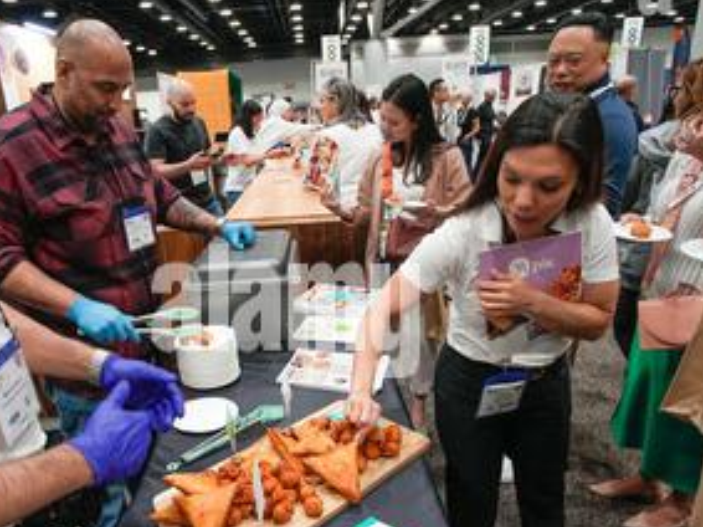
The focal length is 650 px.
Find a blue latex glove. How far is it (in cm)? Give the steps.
Location: (115, 438)
Endpoints: (105, 485), (125, 384)
Size in the image = sqrt((125 - 105)^2 + (485 - 384)^2) = 103 px
True size: about 13.6 cm
Distance = focal length * true size / size in the image = 650 * 13.6 / 103 = 85.8 cm
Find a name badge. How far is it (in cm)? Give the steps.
Location: (11, 391)
Endpoints: (3, 346), (16, 443)
Size in the image = sqrt((16 - 3)^2 + (443 - 346)^2) = 98 px
True size: about 12.1 cm
Distance = focal length * true size / size in the image = 650 * 12.1 / 98 = 80.3 cm
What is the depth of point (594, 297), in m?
1.202
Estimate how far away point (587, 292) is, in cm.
120.7
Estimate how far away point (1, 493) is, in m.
0.700
